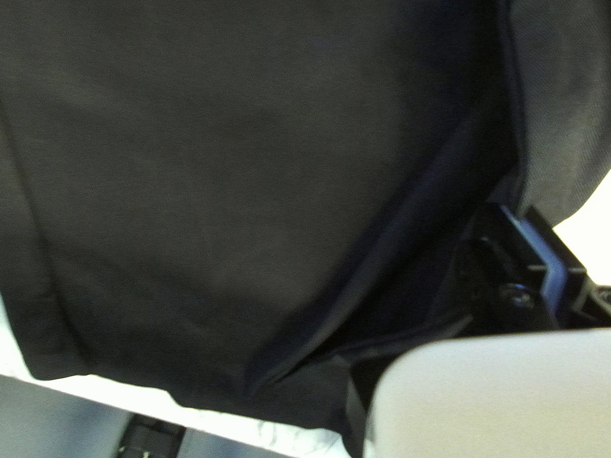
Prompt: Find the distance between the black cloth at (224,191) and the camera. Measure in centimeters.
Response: It's 24.2 centimeters away.

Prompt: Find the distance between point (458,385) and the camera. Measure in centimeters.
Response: It's 6.9 centimeters away.

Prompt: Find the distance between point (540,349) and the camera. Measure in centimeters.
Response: It's 7.4 centimeters away.

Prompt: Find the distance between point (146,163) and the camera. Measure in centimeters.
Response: It's 23.7 centimeters away.

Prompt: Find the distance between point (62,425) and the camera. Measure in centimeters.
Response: It's 41.6 centimeters away.

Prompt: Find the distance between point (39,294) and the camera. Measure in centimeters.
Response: It's 31.2 centimeters away.

